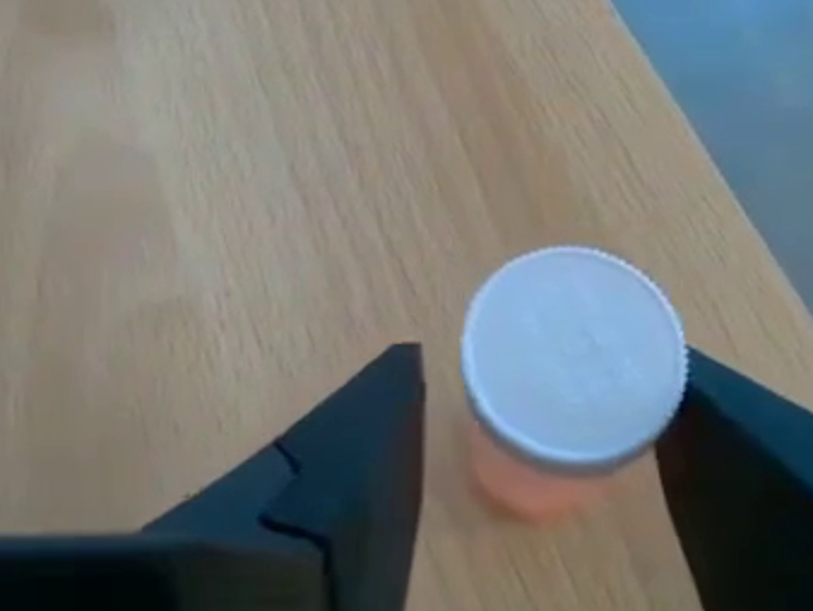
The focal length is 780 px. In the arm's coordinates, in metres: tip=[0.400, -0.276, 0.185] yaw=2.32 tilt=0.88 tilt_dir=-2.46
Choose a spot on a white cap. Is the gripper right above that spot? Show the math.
White cap: at (568, 376)
Going straight down, the gripper lands at: (551, 373)
Gap right in the picture ≈ -0.001 m
Gap up in the picture ≈ -0.007 m
Picture right, in the arm's axes = (cos(yaw), sin(yaw)) = (cos(2.32), sin(2.32)) = (-0.681, 0.732)
Picture up, in the arm's axes = (-sin(yaw), cos(yaw)) = (-0.732, -0.681)
Move = gap right · picture right + gap up · picture up = -0.001 · (-0.681, 0.732) + (-0.007) · (-0.732, -0.681) = (0.006, 0.004) m
Target = tip + move = (0.400, -0.276) + (0.006, 0.004) = (0.406, -0.272) m
Length of the move = √(0.006² + 0.004²) = 0.007 m
Lined up (within 0.02 m)? 0.007 < 0.02, so yes
